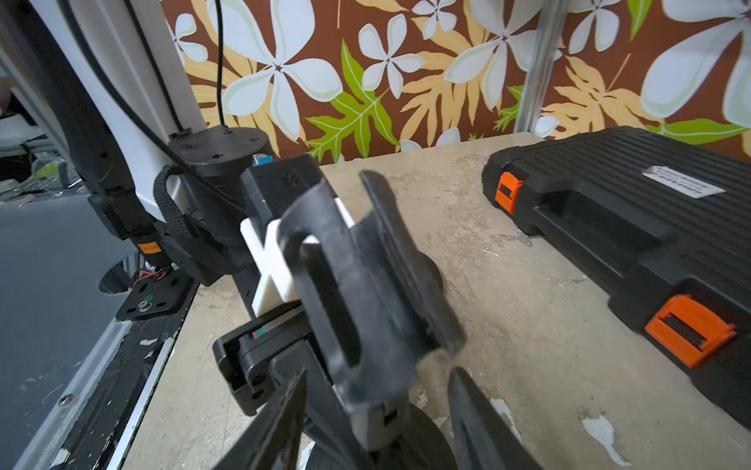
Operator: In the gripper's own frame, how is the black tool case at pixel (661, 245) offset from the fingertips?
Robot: right: 26.5 cm / down: 2.9 cm / forward: 15.4 cm
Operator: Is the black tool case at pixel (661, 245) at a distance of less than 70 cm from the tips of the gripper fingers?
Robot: yep
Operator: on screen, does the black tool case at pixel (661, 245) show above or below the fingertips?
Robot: above
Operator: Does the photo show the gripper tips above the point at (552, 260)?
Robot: nope
